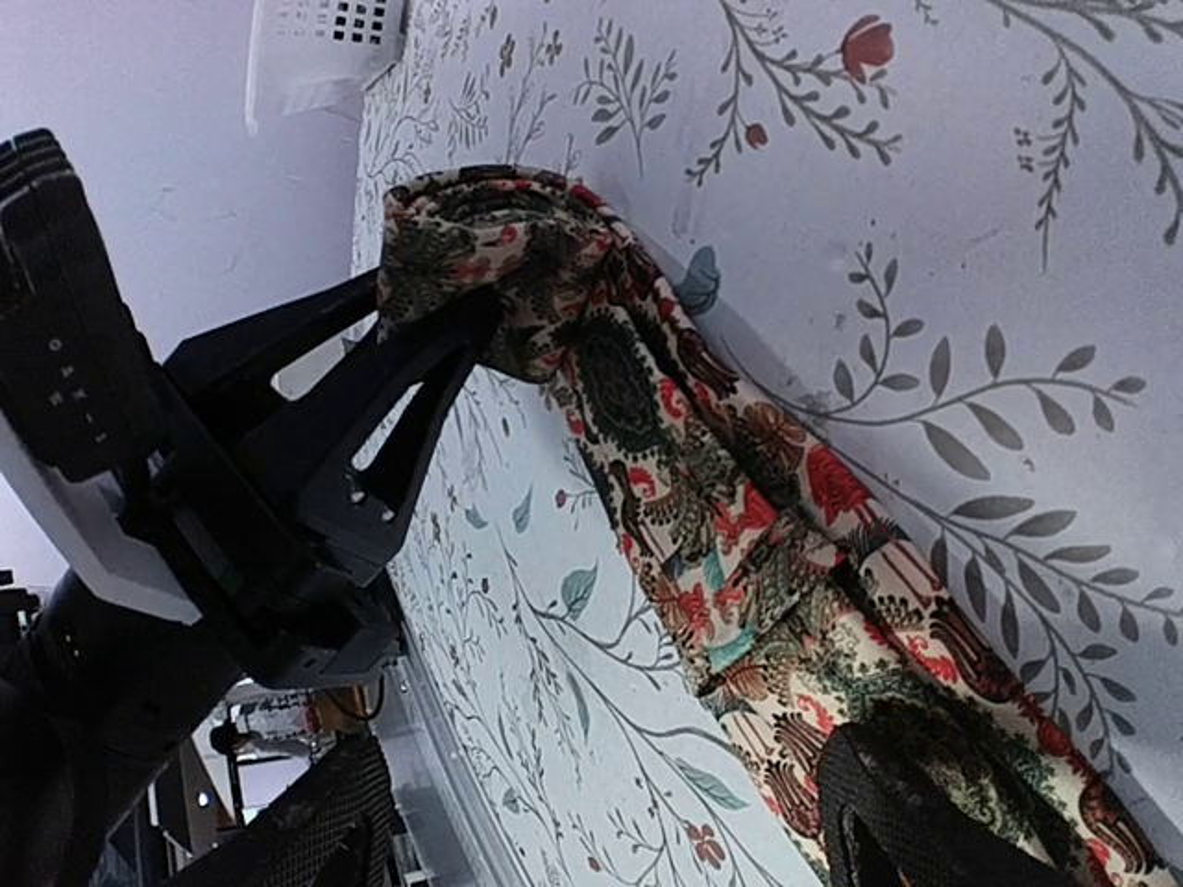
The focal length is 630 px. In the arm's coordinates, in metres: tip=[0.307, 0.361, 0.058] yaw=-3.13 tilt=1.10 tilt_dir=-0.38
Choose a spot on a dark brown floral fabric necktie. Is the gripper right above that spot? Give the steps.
Dark brown floral fabric necktie: at (810, 619)
Where the gripper would land: (764, 702)
Gap right in the picture ≈ 0.010 m
Gap up in the picture ≈ 0.021 m
Picture right, in the arm's axes = (cos(yaw), sin(yaw)) = (cos(-3.13), sin(-3.13)) = (-1.000, -0.012)
Picture up, in the arm's axes = (-sin(yaw), cos(yaw)) = (0.012, -1.000)
Move = gap right × picture right + gap up × picture up = 0.010 × (-1.000, -0.012) + 0.021 × (0.012, -1.000) = (-0.010, -0.021) m
Target = tip + move = (0.307, 0.361) + (-0.010, -0.021) = (0.297, 0.340) m
Length of the move = √((-0.010)² + (-0.021)²) = 0.023 m
Lined up (within 0.02 m)? 0.023 ≥ 0.02, so no
